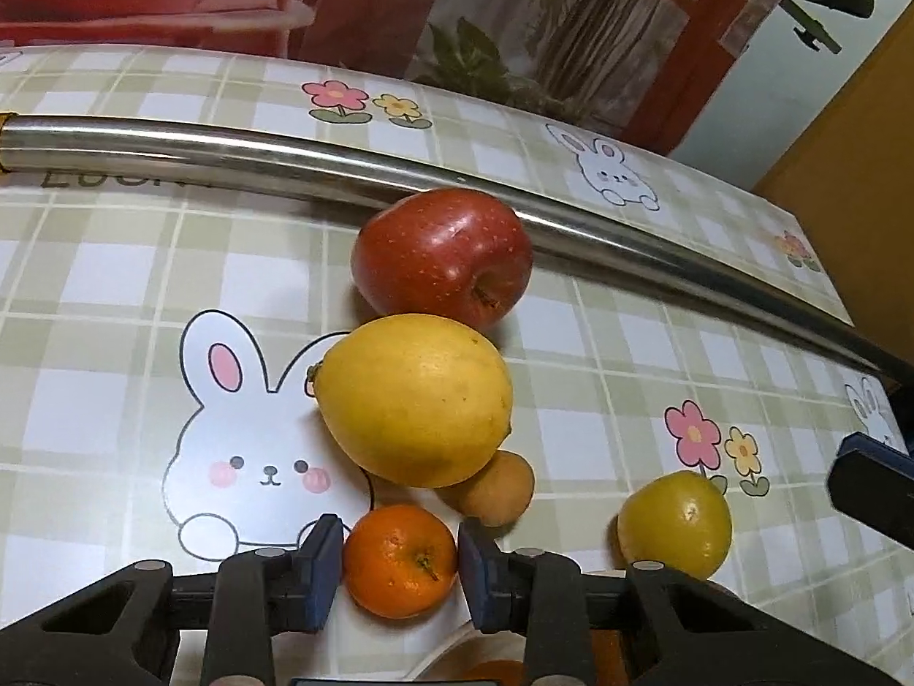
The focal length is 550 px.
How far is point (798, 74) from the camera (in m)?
0.593
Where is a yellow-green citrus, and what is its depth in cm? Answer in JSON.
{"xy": [675, 524], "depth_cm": 16.9}
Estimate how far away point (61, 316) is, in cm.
17.2
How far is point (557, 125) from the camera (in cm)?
35.7
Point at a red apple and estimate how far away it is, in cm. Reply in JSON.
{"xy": [441, 259], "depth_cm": 17.8}
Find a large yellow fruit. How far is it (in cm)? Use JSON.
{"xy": [416, 402], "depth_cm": 15.4}
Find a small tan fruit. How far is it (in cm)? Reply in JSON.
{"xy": [500, 490], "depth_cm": 17.3}
